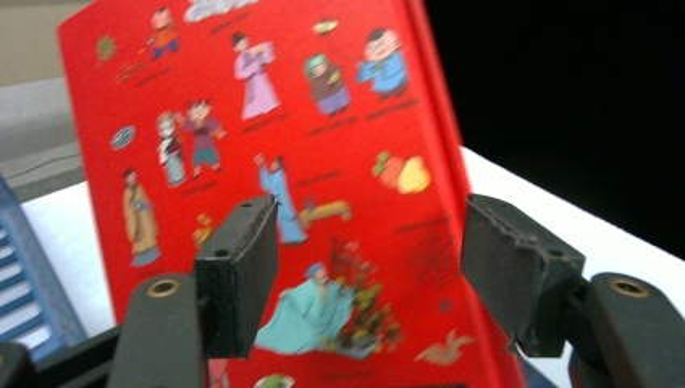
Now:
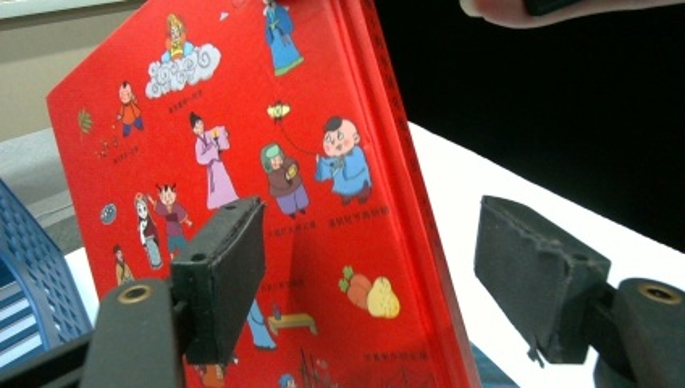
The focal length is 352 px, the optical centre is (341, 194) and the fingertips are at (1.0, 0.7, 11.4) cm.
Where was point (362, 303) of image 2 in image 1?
[393, 183]
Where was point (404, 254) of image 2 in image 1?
[434, 137]
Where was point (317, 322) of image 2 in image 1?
[350, 206]
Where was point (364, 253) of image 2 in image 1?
[397, 139]
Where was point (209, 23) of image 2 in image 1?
out of view
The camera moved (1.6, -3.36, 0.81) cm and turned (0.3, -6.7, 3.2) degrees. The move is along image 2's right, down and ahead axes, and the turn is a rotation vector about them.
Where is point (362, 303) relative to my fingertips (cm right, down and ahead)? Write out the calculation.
Same point in image 1: (393, 183)
Lens distortion: small
With the camera's turn undone = (393, 183) rotated by (-0.3, 6.7, -3.2) degrees = (435, 180)
Disparity in y = 180 - 303 = -123 px
Pixels from centre = 180 - 194 = -14 px
Depth = (focal length * move down - pixels from centre * move ahead) / disparity = (352 * (-3.36) - (-14) * 0.81) / (-123) = (-1182.72 - (-11.34)) / (-123) = -1171.38 / (-123) = 9.5 cm
Right of the camera = (x - centre x) * depth / focal length = (362 - 341) * 9.5 / 352 = 0.6 cm
Down from the camera = (y - centre y) * depth / focal length = (303 - 194) * 9.5 / 352 = 2.9 cm
Offset = (right, down, depth) - fingertips = (0.6, 2.9, 9.5) - (1.0, 0.7, 11.4) = (-0.4, 2.2, -1.9) cm
Between the fingers? maybe
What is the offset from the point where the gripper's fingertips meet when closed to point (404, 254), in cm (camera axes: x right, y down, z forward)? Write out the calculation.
Same point in image 1: (434, 137)
Lens distortion: small
With the camera's turn undone = (434, 137) rotated by (-0.3, 6.7, -3.2) degrees = (476, 130)
Disparity in y = 130 - 254 = -124 px
Pixels from centre = 130 - 194 = -64 px
Depth = (focal length * move down - pixels from centre * move ahead) / disparity = (352 * (-3.36) - (-64) * 0.81) / (-124) = (-1182.72 - (-51.84)) / (-124) = -1130.88 / (-124) = 9.1 cm
Right of the camera = (x - centre x) * depth / focal length = (404 - 341) * 9.1 / 352 = 1.6 cm
Down from the camera = (y - centre y) * depth / focal length = (254 - 194) * 9.1 / 352 = 1.6 cm
Offset = (right, down, depth) - fingertips = (1.6, 1.6, 9.1) - (1.0, 0.7, 11.4) = (0.6, 0.9, -2.3) cm
Between the fingers? yes
